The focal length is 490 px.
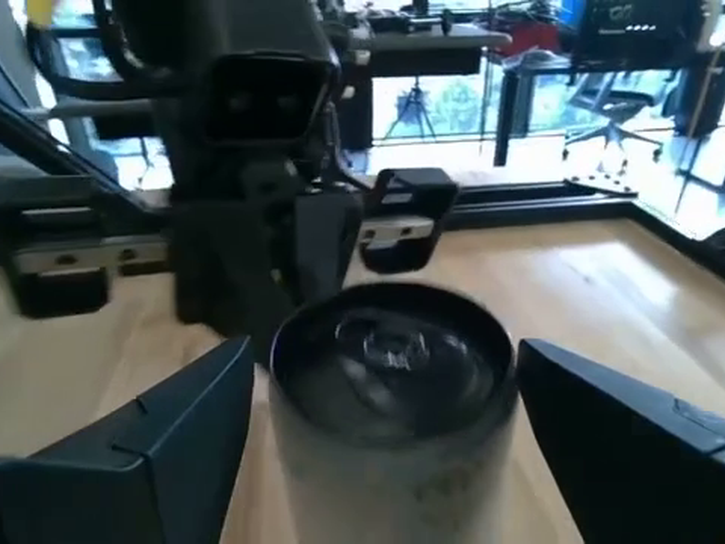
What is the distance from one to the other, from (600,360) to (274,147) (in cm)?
27.4

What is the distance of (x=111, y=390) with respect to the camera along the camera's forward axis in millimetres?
324

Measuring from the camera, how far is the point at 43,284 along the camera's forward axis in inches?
6.84

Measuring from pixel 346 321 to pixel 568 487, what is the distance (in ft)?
0.18

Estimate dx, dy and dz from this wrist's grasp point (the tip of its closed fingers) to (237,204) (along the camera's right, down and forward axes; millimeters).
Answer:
(-52, -43, 66)

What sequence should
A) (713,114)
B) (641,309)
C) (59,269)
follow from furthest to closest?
(713,114) → (641,309) → (59,269)

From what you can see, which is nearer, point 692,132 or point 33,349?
point 33,349

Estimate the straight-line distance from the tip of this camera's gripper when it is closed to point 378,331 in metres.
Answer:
0.007

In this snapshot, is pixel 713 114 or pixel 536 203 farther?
pixel 713 114

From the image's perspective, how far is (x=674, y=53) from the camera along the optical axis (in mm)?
2047

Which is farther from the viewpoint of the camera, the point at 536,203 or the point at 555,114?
the point at 555,114

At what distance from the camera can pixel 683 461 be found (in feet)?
0.20

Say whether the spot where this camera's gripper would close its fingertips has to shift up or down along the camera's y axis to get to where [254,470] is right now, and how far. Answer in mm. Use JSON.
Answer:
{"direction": "down", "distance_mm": 91}

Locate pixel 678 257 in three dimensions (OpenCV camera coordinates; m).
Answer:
(0.301, -0.014, 0.472)

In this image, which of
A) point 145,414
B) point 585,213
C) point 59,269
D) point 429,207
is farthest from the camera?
point 585,213

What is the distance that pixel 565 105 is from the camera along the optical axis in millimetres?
3453

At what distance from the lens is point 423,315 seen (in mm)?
112

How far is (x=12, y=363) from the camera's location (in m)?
0.35

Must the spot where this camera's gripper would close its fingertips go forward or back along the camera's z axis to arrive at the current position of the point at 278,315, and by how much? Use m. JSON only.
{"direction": "forward", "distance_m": 0.056}

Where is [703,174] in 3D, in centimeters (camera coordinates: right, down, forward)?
(213.1, -61.0, 310.5)

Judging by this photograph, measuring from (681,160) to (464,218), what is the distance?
11.079ft

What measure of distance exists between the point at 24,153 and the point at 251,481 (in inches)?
14.48

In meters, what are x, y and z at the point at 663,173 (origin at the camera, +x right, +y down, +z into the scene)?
(1.951, -0.641, 3.212)

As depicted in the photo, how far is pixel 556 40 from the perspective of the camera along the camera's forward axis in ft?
7.37

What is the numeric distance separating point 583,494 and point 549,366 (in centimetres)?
2.2

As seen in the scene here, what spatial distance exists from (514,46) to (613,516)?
2624 mm

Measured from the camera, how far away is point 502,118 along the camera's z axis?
2.51 meters
